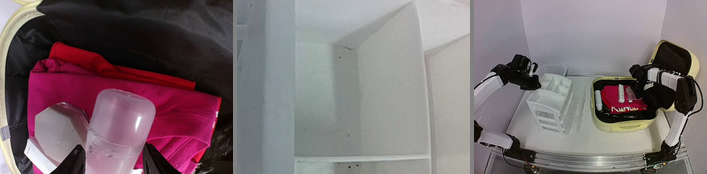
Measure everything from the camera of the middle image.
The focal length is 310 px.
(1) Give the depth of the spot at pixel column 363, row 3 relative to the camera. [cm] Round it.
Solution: 13
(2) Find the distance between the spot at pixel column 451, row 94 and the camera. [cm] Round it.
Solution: 17
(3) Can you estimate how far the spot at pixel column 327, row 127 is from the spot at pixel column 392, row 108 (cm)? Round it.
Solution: 4
